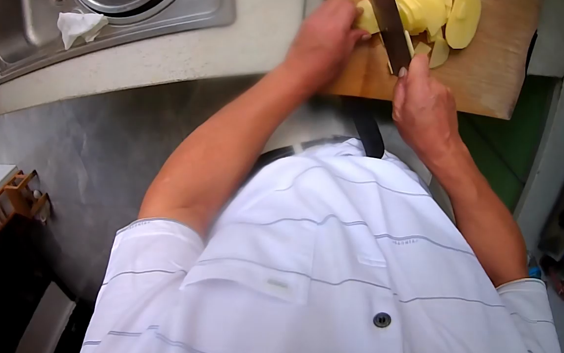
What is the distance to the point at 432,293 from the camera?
0.211m

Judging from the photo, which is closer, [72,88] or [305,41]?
[305,41]

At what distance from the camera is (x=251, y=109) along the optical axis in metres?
0.350

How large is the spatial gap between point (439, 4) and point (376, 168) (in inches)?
9.87

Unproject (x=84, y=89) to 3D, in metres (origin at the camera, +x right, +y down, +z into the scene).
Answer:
(-0.415, -0.169, 0.513)

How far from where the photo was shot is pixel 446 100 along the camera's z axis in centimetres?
31.7

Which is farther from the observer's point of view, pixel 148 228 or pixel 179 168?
pixel 179 168

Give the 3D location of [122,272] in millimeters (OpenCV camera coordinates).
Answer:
(-136, 84, 224)

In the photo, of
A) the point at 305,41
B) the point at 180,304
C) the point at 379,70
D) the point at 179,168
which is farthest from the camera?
the point at 379,70

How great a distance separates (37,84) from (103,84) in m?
0.235

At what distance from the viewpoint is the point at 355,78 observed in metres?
0.439

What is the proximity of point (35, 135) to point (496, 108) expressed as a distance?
7.510 feet

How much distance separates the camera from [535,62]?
1.226 ft

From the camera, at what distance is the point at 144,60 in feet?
1.558

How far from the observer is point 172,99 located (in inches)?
52.25

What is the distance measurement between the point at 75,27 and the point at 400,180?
61.4 centimetres

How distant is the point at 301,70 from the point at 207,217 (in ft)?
0.688

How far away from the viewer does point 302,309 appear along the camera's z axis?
0.185 meters

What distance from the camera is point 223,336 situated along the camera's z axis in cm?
17.1

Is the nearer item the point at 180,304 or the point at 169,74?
the point at 180,304

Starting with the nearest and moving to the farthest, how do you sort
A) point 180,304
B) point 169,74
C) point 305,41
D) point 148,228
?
point 180,304, point 148,228, point 305,41, point 169,74

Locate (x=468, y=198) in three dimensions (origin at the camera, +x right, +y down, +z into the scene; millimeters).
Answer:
(224, 31, 316)

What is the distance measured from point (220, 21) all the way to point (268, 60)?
0.338 feet
